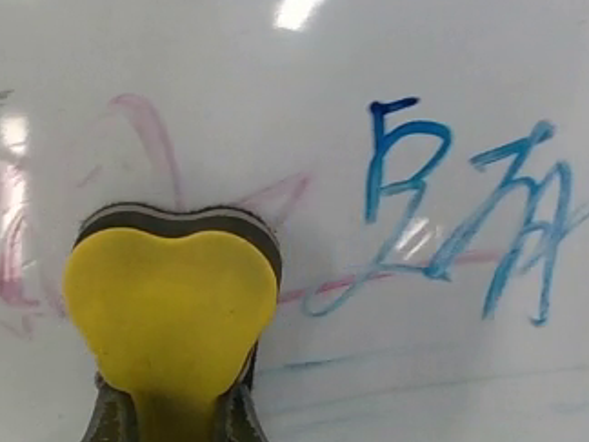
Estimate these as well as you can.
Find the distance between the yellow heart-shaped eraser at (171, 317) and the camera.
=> 124 mm.
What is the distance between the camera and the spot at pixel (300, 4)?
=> 131 mm.
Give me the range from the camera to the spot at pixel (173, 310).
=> 124 mm.
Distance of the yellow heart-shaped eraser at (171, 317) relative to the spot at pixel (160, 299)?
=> 4 mm.
